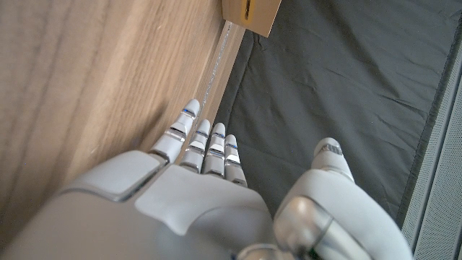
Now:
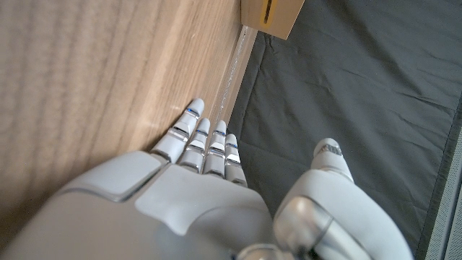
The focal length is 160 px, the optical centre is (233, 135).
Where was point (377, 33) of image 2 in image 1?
[361, 36]
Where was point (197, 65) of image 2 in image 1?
[167, 58]
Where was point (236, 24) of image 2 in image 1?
[217, 18]
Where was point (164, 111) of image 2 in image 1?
[127, 103]
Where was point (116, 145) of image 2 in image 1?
[63, 137]
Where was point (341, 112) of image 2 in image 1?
[325, 111]
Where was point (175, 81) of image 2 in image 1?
[139, 73]
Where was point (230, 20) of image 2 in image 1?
[208, 14]
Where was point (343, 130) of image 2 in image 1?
[326, 129]
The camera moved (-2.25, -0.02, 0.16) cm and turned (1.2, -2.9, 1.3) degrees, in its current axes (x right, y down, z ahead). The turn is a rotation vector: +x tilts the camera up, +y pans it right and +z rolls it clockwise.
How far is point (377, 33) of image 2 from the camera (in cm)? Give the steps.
Same point in image 1: (361, 36)
Lens distortion: small, but non-square pixels can throw off triangulation
Depth by eye ≈ 64.6 cm
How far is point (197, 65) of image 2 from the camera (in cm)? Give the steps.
Same point in image 1: (167, 58)
Lens distortion: small, but non-square pixels can throw off triangulation
Depth by eye ≈ 16.3 cm
